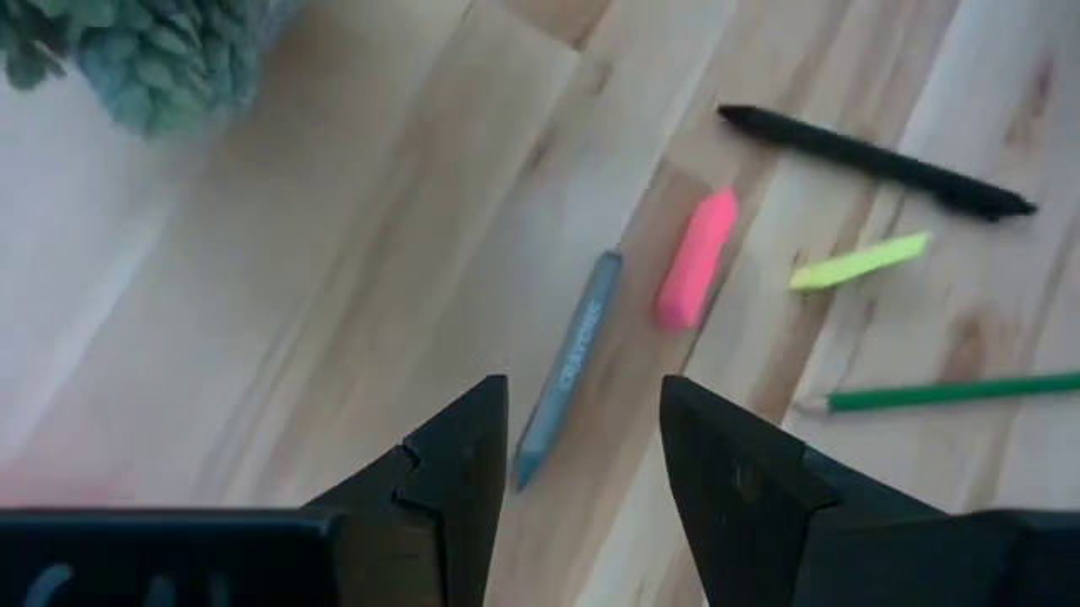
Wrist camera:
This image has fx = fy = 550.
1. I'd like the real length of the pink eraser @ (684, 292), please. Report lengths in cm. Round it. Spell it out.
five centimetres
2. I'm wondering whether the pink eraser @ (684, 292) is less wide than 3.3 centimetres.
yes
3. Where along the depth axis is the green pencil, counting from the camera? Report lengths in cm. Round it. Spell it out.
twenty-one centimetres
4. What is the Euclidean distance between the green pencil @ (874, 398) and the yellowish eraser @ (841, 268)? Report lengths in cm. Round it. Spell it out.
six centimetres
